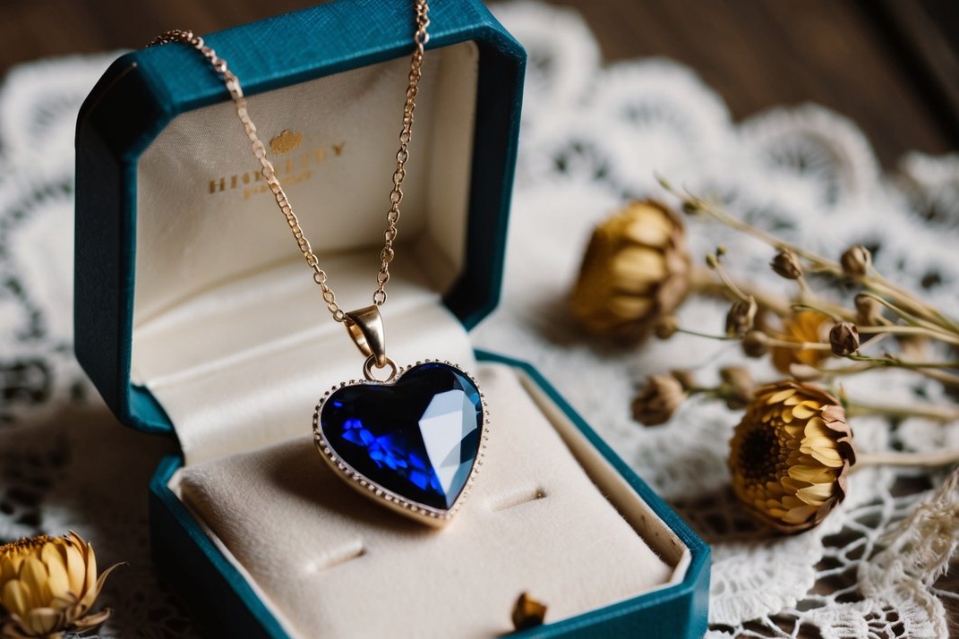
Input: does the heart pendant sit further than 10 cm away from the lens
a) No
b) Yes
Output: b)
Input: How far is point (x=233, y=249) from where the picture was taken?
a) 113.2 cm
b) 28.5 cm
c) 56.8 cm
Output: b)
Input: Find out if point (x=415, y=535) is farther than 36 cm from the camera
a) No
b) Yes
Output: a)
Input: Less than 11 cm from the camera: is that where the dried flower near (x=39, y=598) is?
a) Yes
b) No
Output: b)
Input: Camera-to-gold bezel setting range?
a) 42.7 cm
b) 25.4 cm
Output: b)
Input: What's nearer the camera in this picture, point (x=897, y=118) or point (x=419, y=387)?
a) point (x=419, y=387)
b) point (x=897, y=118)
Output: a)
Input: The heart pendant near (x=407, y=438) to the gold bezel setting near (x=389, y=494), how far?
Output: 0.8 cm.
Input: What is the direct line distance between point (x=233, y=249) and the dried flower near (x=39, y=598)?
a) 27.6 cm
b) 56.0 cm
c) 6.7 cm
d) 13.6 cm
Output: c)
